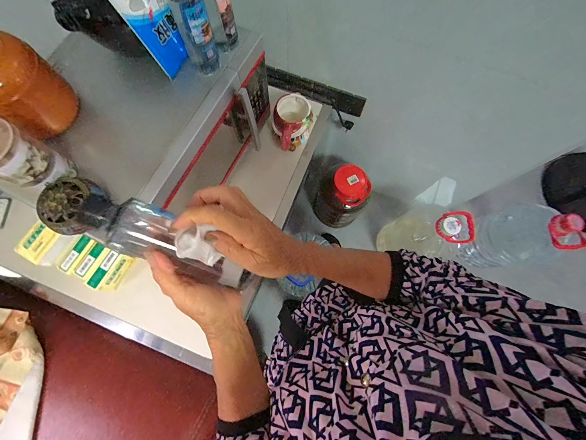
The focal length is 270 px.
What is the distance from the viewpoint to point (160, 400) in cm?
66.9

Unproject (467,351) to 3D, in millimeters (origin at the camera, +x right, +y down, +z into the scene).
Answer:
(146, 109, 224)

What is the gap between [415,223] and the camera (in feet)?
3.542

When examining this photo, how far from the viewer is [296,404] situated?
10.80 inches

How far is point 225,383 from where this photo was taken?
0.291m

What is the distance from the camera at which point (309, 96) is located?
2.809ft

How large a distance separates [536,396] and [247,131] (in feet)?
2.312

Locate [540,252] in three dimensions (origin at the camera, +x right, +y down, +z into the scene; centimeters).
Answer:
(96.6, 12.8, 104.7)

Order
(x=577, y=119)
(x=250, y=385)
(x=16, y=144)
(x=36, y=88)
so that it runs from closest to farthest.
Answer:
(x=250, y=385)
(x=16, y=144)
(x=36, y=88)
(x=577, y=119)

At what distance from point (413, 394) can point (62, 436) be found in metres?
0.815

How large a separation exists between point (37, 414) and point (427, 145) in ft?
4.719

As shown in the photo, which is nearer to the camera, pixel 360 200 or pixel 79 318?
pixel 79 318

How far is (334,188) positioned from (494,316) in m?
0.809

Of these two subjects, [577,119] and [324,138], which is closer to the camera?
[577,119]

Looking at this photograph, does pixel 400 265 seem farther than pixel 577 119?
No

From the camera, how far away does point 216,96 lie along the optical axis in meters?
0.520

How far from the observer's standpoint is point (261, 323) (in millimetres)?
1160

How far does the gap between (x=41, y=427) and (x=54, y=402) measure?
0.050 metres

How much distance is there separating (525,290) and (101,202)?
5.076 feet

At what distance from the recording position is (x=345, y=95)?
2.669 feet

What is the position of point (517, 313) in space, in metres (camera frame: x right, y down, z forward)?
(0.197, 0.082, 0.236)

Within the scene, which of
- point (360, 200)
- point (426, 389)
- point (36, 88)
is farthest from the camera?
point (360, 200)

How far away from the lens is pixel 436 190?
1322mm
